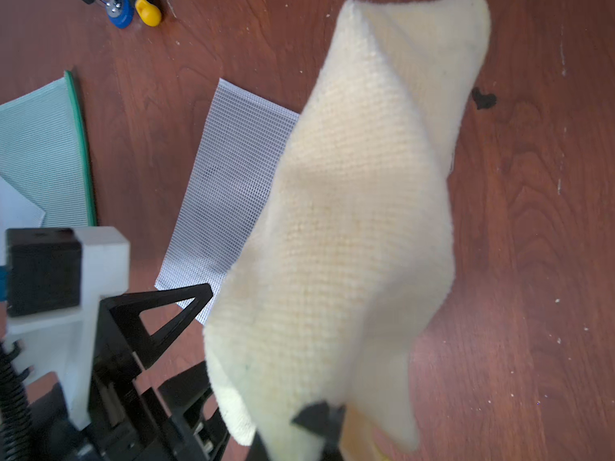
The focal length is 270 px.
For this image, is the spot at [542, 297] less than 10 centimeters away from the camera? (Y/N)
N
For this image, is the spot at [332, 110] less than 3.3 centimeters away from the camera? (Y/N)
N
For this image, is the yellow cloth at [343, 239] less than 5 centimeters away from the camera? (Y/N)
N
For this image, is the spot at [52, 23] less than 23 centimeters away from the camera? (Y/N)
N
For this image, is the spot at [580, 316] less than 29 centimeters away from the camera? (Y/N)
Y
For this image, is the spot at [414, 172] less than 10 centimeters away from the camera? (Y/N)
Y
